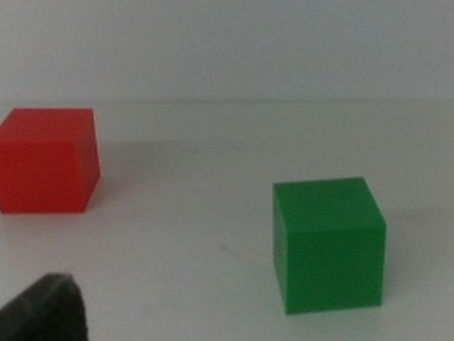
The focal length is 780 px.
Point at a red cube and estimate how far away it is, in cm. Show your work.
Position in the image: (45, 137)
Edges: (44, 109), (44, 212)
Size in the image = 212 - 109 = 103 px
True size ≈ 6.6 cm
Depth = focal length × true size / size in the image = 780 × 6.6 / 103 = 50.0 cm
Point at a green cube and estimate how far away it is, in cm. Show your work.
Position in the image: (330, 224)
Edges: (325, 181), (335, 309)
Size in the image = √((335 - 325)² + (309 - 181)²) = 128 px
True size ≈ 6.8 cm
Depth = focal length × true size / size in the image = 780 × 6.8 / 128 = 41.4 cm
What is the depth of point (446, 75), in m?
0.666
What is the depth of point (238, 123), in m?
0.621
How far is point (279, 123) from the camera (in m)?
0.623
